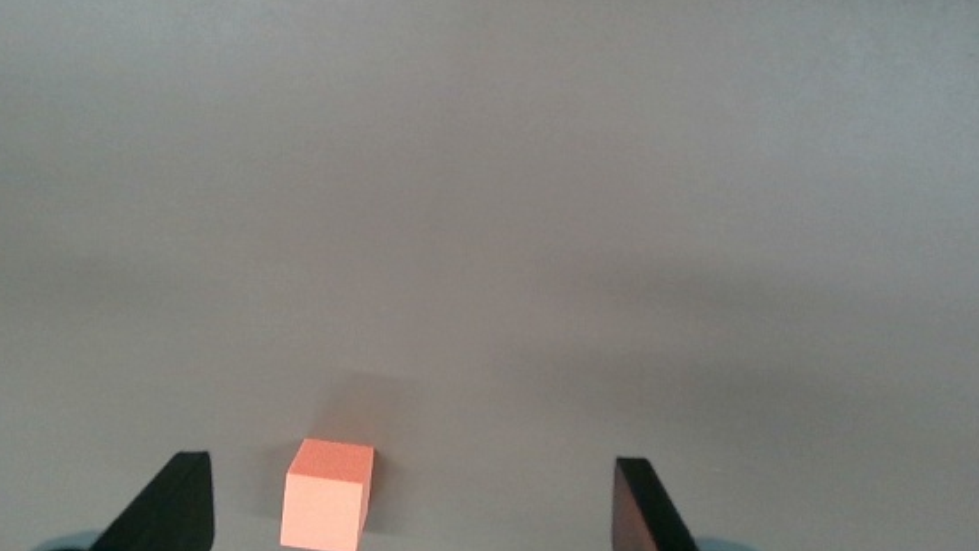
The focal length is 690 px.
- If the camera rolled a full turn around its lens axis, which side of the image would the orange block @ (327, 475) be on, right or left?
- left
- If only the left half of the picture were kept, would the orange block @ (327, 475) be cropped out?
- no
